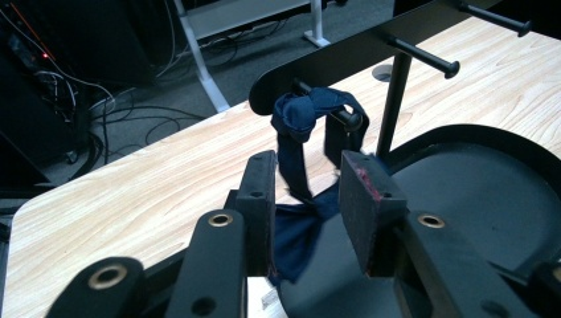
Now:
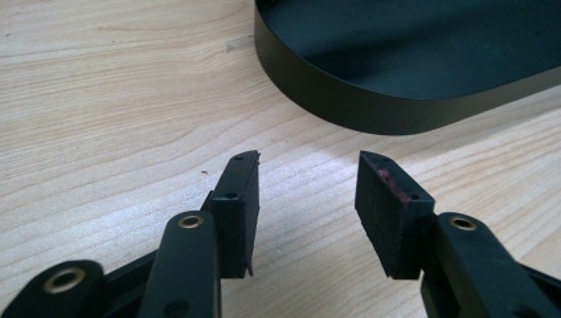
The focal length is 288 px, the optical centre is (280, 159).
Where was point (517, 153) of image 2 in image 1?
out of view
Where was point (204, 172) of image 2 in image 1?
out of view
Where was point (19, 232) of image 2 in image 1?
out of view
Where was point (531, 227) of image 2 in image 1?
out of view
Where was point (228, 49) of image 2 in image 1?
[263, 306]
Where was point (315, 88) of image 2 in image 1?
out of view
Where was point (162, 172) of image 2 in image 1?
out of view
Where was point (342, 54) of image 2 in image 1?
[344, 293]
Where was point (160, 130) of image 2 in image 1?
out of view
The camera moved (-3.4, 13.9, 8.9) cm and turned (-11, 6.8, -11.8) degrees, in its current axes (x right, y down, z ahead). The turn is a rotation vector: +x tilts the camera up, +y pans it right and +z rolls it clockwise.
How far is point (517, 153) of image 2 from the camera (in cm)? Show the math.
Match in image 1: out of view, so can't triangulate
Depth ≈ 15.7 cm
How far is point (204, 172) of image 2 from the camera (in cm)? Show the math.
Match in image 1: out of view, so can't triangulate
Depth ≈ 13.5 cm
